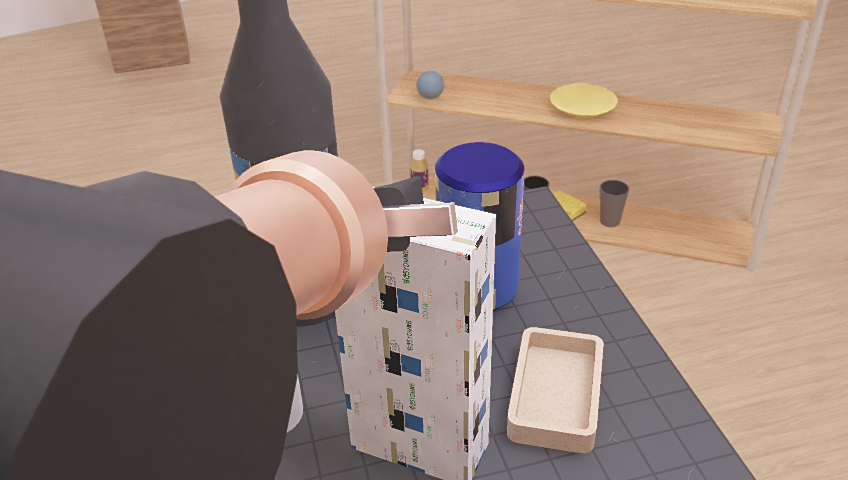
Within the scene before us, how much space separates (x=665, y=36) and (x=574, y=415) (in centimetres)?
262.3

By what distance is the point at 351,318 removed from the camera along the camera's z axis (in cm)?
48.6

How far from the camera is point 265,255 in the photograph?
199 mm

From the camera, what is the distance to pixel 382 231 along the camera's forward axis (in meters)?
0.327

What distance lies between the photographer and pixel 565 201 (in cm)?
210.7

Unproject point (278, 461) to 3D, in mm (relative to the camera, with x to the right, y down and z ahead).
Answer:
(-40, 61, 229)

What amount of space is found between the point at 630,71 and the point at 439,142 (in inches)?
29.87

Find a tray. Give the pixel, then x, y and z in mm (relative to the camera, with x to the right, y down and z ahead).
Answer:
(556, 390), at (94, 107, 596)

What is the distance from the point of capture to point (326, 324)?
26.03 inches

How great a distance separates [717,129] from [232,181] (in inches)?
49.05

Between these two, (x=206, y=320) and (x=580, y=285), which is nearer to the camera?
(x=206, y=320)

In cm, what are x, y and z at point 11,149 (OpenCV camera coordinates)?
(-120.1, -26.3, 244.5)

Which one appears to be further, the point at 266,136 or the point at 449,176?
the point at 449,176

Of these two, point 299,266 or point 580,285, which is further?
point 580,285

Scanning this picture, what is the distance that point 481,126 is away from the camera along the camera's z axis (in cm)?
248.2

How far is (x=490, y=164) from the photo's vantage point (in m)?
0.614

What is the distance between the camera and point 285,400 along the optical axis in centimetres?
22.6

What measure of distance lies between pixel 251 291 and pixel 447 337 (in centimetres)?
27.5
